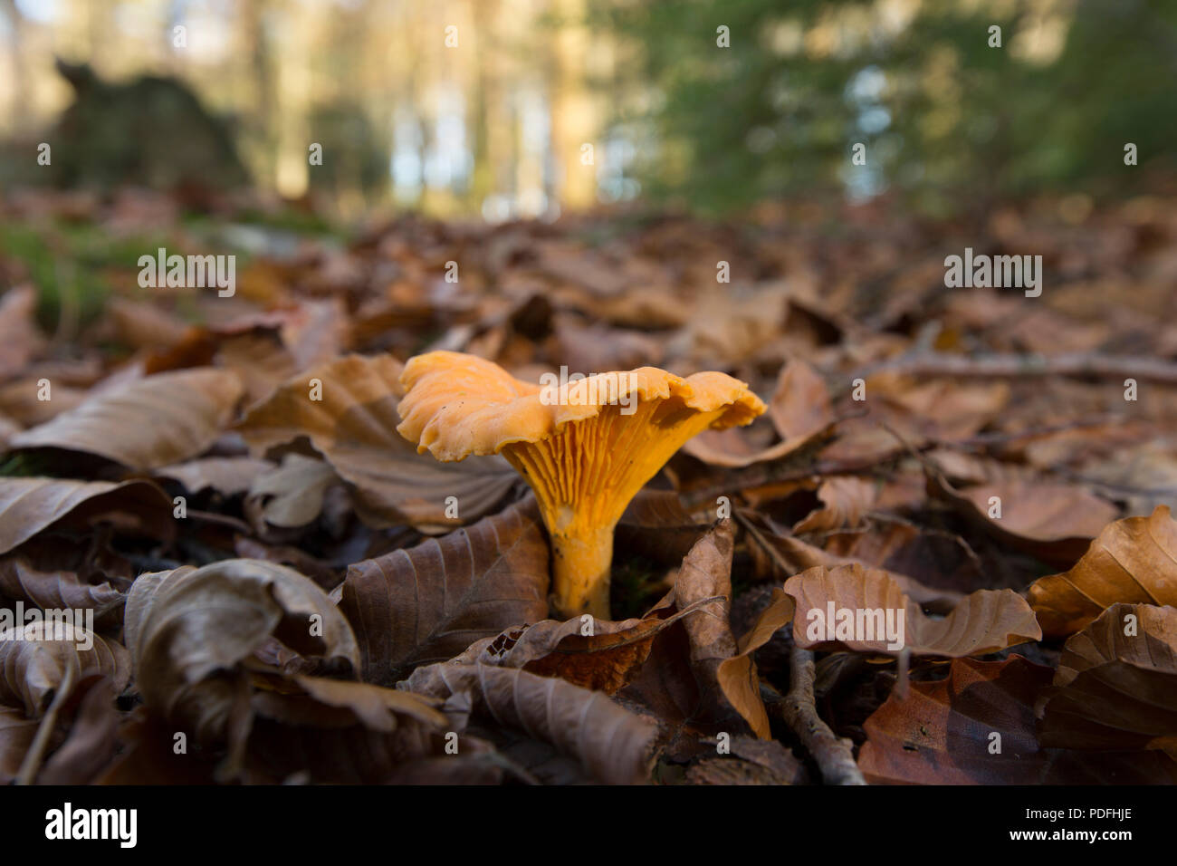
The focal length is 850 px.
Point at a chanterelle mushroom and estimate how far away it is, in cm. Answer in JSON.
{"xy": [569, 445], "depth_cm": 13.2}
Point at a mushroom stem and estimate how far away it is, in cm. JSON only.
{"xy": [581, 572], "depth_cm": 14.7}
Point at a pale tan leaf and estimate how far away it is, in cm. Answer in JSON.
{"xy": [375, 445], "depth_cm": 17.1}
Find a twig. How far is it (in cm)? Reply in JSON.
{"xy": [813, 725], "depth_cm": 11.8}
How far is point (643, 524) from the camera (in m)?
0.162
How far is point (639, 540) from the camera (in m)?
0.163
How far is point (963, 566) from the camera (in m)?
0.161
